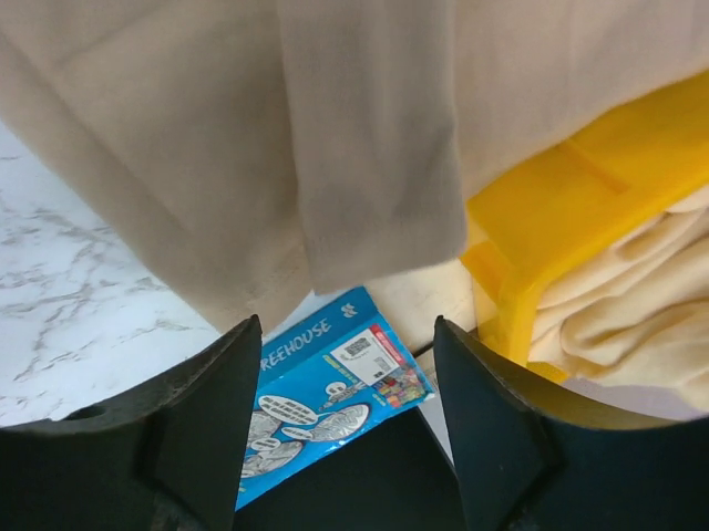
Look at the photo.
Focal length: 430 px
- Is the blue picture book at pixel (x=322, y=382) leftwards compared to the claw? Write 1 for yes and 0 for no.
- 1
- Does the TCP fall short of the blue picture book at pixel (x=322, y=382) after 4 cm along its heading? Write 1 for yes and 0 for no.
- 0
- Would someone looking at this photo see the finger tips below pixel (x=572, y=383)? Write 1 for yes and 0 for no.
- 0
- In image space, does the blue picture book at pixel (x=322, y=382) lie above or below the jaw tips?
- below
